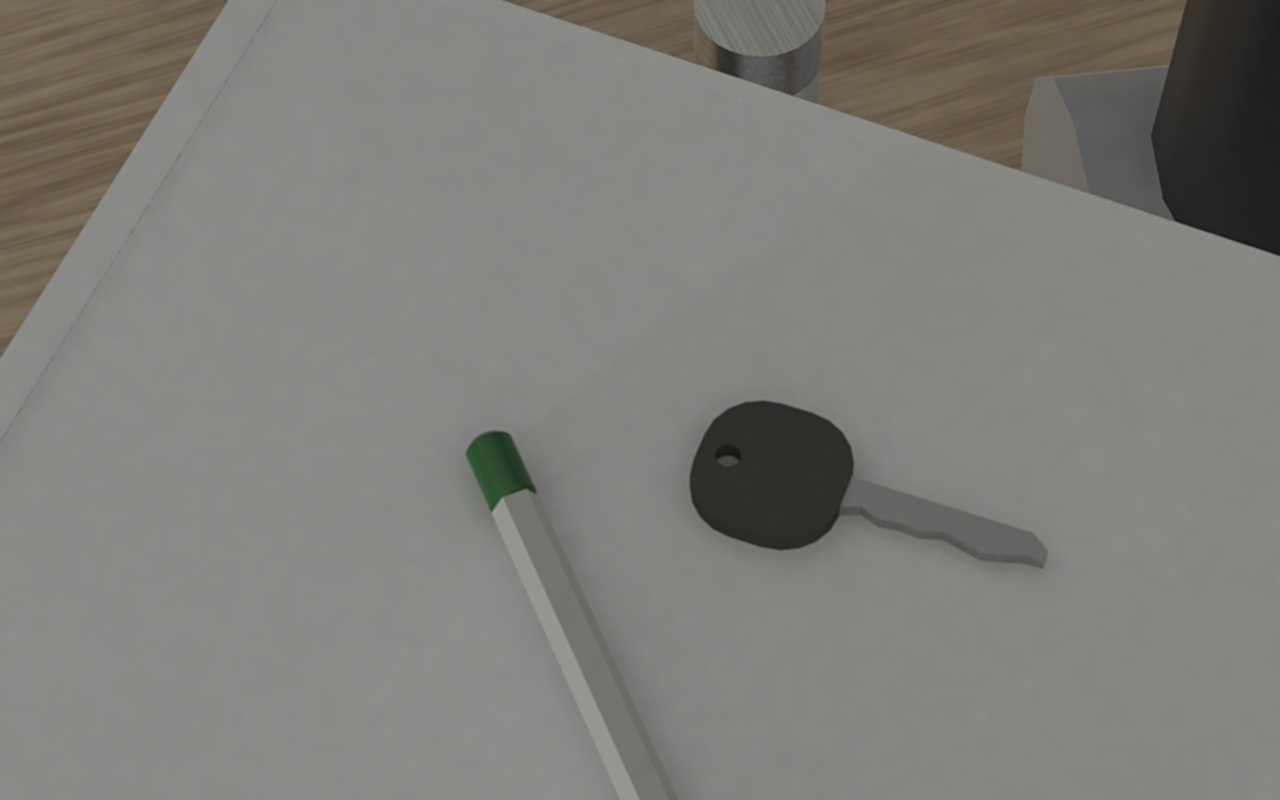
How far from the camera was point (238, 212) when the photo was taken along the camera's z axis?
1.874ft

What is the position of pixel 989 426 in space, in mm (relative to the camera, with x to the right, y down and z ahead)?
(54, 4, 548)

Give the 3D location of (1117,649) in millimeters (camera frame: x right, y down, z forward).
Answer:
(71, 37, 525)

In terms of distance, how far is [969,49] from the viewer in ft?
6.576

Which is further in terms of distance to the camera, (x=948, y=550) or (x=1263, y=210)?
(x=1263, y=210)

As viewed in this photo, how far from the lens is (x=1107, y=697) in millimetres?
521

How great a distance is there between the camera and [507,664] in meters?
0.525

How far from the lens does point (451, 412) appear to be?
55.0 cm

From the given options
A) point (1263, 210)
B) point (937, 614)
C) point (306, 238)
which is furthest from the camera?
point (1263, 210)

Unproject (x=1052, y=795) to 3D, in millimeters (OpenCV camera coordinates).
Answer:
(60, 57, 512)

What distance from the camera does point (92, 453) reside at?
54.6 centimetres

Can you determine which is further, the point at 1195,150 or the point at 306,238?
the point at 1195,150

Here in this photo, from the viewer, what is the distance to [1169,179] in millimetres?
843

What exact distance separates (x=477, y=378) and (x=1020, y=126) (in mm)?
1448

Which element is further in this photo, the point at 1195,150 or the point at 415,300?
the point at 1195,150

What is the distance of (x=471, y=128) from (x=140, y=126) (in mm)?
1424

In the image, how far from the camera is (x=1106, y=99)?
2.865 feet

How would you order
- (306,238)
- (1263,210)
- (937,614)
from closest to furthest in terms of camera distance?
(937,614) → (306,238) → (1263,210)

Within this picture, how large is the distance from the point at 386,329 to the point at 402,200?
25 millimetres

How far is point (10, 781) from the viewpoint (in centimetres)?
51.4

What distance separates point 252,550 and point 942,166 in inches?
5.13

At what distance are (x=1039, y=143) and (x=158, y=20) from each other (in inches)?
46.43

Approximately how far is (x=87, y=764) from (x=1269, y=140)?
0.370 m
